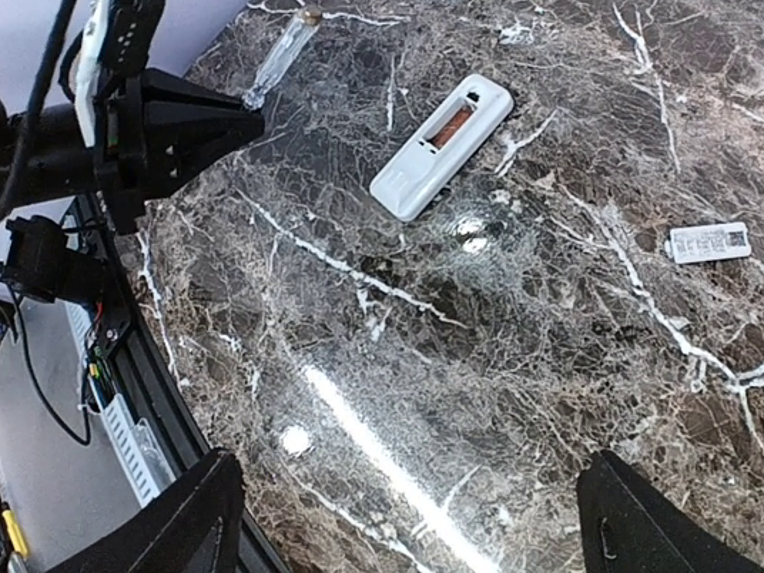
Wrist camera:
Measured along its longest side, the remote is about 0.132 m.
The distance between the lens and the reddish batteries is 0.377 m.
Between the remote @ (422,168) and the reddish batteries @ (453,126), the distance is 0.044 m.
